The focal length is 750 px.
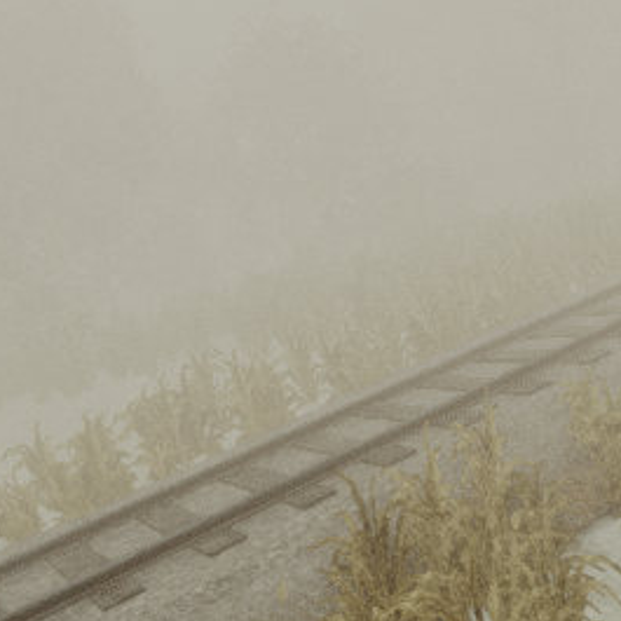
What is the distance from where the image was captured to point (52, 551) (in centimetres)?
844

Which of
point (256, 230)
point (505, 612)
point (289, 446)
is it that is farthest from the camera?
point (256, 230)

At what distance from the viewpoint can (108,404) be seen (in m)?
22.2

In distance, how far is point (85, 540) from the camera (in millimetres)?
8627

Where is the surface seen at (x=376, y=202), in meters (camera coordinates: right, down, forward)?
(2.47, -4.32, 32.44)

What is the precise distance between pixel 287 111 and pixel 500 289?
19.5m

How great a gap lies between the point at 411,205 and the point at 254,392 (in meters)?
19.6

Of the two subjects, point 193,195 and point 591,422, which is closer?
point 591,422

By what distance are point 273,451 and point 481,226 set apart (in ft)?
59.5

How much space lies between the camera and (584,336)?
37.9 feet

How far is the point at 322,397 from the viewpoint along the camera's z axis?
55.2 ft

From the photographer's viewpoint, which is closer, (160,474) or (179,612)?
(179,612)

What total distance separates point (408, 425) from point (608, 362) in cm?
308

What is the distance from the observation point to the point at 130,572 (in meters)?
7.38

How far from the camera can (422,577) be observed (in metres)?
5.18

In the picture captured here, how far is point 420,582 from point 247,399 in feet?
24.5

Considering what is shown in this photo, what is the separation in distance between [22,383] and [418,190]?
1719 centimetres

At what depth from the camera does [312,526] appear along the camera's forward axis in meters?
7.81

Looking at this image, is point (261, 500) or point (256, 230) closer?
point (261, 500)

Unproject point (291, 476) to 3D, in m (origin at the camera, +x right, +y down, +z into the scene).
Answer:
(-0.25, 1.95, 8.63)

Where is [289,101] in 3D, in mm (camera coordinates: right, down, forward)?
(-1149, -8799, 33445)

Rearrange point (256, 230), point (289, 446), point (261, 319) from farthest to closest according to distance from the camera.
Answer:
point (256, 230) > point (261, 319) > point (289, 446)
